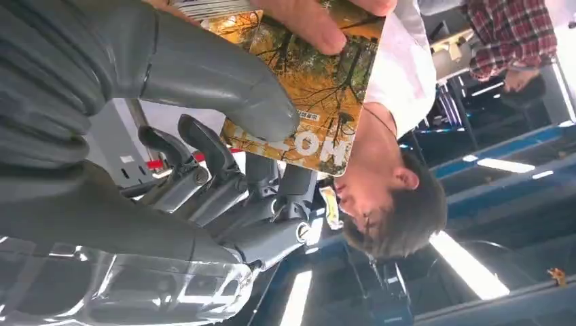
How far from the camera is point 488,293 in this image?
7.162 ft

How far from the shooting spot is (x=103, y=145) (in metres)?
1.164

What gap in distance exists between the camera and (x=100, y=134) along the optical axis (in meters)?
1.178

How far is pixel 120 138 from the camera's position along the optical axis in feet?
4.137

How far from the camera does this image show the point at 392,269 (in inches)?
79.28

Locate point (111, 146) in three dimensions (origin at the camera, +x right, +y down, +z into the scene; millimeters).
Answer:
(-726, -76, 1196)

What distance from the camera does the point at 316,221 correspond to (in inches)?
218.30

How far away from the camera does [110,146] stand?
119.1 centimetres

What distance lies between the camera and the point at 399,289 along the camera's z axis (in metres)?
1.950

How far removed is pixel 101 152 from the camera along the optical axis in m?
1.140
